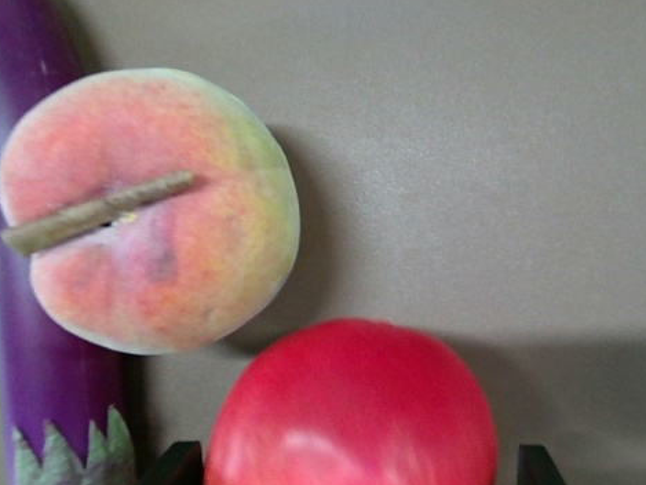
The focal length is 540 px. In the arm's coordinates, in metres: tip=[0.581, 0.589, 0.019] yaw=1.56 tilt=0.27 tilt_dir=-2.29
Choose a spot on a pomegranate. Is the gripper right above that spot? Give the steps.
Pomegranate: at (349, 447)
Spot straight below the gripper: (366, 455)
Gap right in the image ≈ 0.008 m, ignoring height (the point only appears left of the landing spot because of the viewpoint)
Gap up in the image ≈ 0.015 m
Image right, in the arm's axes = (cos(yaw), sin(yaw)) = (cos(1.56), sin(1.56)) = (0.011, 1.000)
Image up, in the arm's axes = (-sin(yaw), cos(yaw)) = (-1.000, 0.011)
Move = gap right * image right + gap up * image up = 0.008 * (0.011, 1.000) + 0.015 * (-1.000, 0.011) = (-0.015, 0.008) m
New position = tip + move = (0.581, 0.589) + (-0.015, 0.008) = (0.566, 0.597) m
Distance to move = sqrt((-0.015)^2 + 0.008^2) = 0.017 m
Lined up (within 0.02 m)? 0.017 < 0.02, so yes
